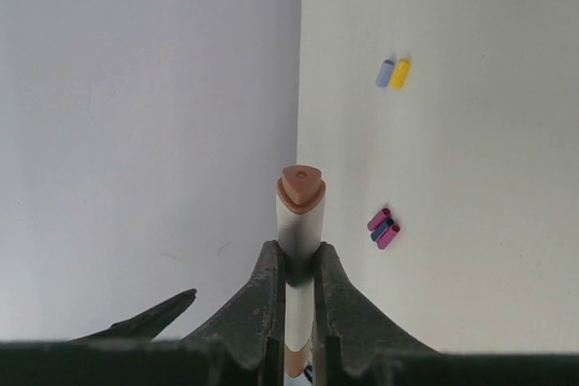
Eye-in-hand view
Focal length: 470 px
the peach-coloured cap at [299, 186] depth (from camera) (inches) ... 4.7
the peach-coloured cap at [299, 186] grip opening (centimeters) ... 1.1
